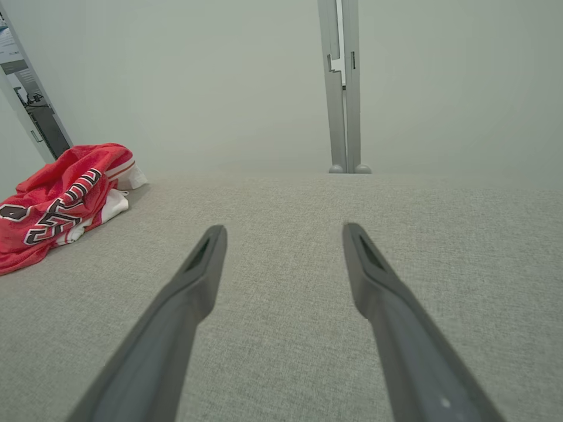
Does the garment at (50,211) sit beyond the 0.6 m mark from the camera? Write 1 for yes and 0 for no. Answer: 0
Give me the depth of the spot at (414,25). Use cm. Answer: 54.4 cm
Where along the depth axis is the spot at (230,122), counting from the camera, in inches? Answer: 31.2 in
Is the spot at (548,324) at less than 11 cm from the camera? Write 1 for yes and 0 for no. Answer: 0
